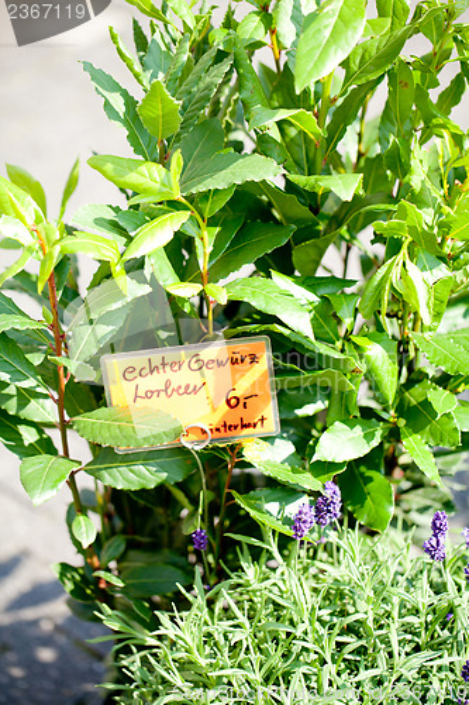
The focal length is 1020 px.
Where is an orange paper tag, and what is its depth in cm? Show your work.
Location: (200, 387)
Edge pixels: (103, 374), (275, 396)
Apparent span = √((275 − 103)² + (396 − 374)²) = 173 px
Actual span ≈ 11.2 cm
Depth = focal length × actual span / apparent span = 1020 × 11.2 / 173 = 66.0 cm
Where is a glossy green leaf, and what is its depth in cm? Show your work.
Location: (141, 468)
Edge pixels: (85, 471), (195, 466)
Apparent span = √((195 − 85)² + (471 − 466)²) = 110 px
Actual span ≈ 7.3 cm
Depth = focal length × actual span / apparent span = 1020 × 7.3 / 110 = 67.7 cm
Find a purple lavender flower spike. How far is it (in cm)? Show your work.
Location: (328, 505)
Edge pixels: (321, 525), (334, 482)
Apparent span = √((334 − 321)² + (525 − 482)²) = 45 px
Actual span ≈ 2.9 cm
Depth = focal length × actual span / apparent span = 1020 × 2.9 / 45 = 65.7 cm
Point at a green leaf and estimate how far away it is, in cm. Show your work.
Location: (127, 427)
Edge pixels: (73, 425), (180, 429)
Apparent span = √((180 − 73)² + (429 − 425)²) = 107 px
Actual span ≈ 6.7 cm
Depth = focal length × actual span / apparent span = 1020 × 6.7 / 107 = 63.9 cm
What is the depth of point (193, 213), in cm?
62.7
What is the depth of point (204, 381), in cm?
66.2
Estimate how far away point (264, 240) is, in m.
0.658
